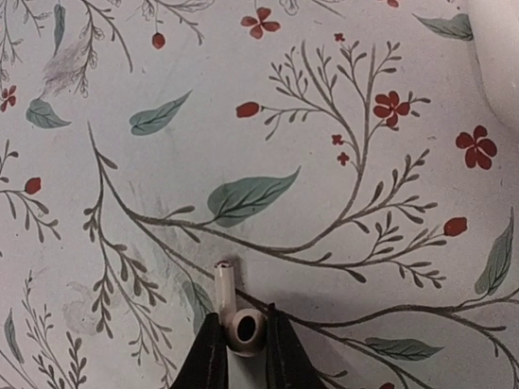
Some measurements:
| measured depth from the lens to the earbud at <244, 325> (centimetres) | 8.5 |
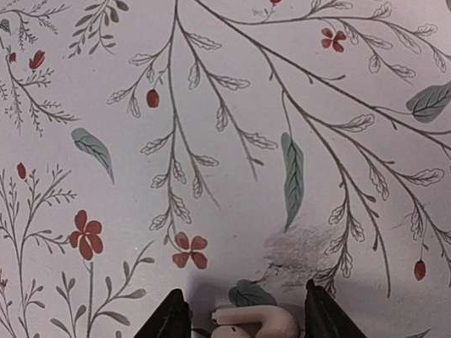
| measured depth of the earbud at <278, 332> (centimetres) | 8.8 |
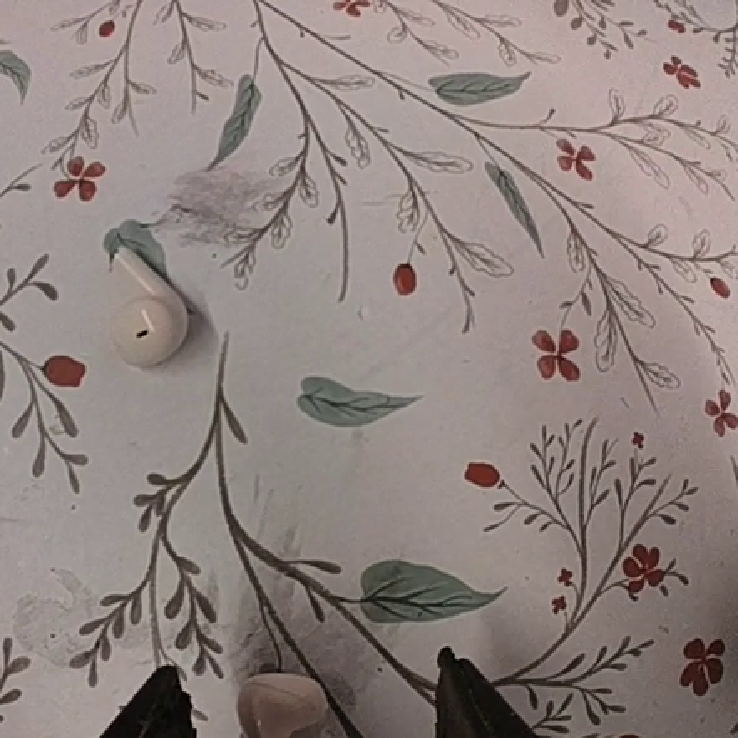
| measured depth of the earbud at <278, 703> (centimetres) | 10.6 |
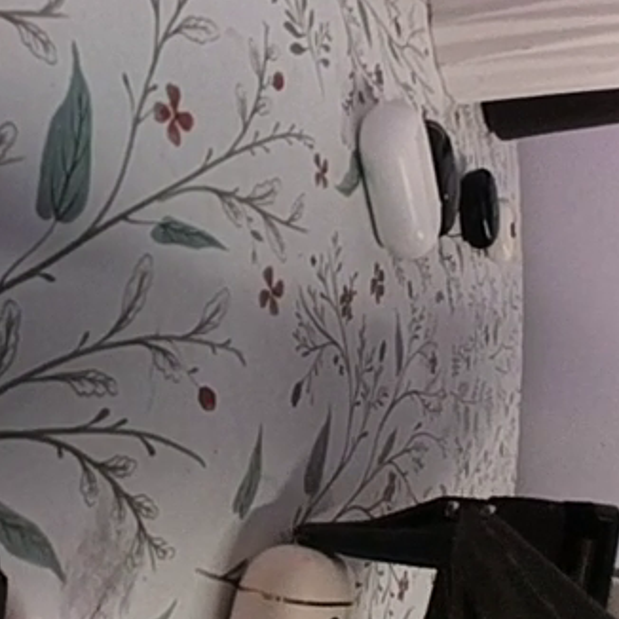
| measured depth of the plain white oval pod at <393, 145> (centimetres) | 23.9 |
